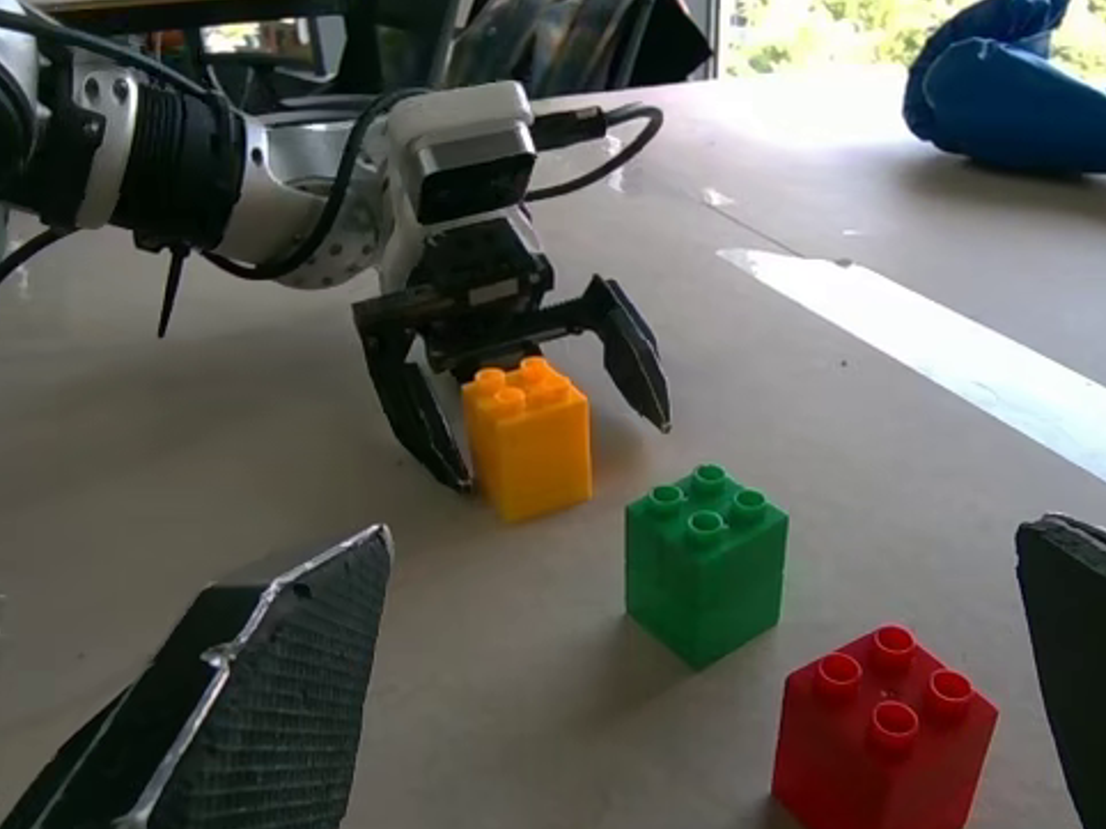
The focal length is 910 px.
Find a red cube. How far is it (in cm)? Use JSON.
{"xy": [884, 726], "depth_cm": 17.5}
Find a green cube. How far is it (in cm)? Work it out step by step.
Location: (705, 536)
Edges: (627, 566), (783, 566)
Span in the image = 783 - 627 = 156 px
Actual span ≈ 4.1 cm
Depth = focal length × actual span / span in the image = 910 × 4.1 / 156 = 23.9 cm
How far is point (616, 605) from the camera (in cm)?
25.6
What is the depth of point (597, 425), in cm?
33.8
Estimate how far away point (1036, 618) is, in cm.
9.7
